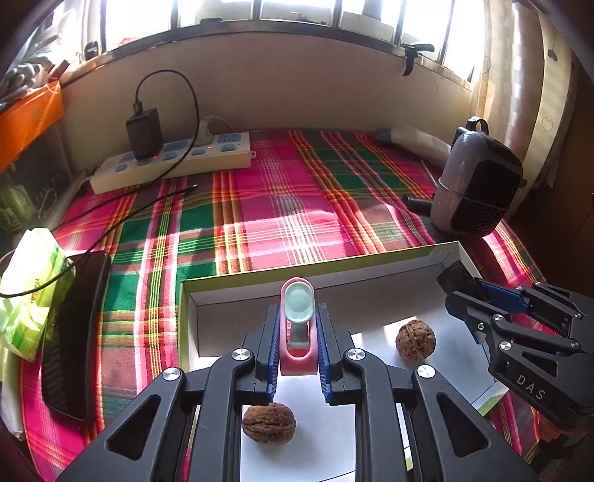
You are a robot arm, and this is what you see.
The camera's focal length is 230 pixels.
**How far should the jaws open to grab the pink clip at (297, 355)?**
1.7 centimeters

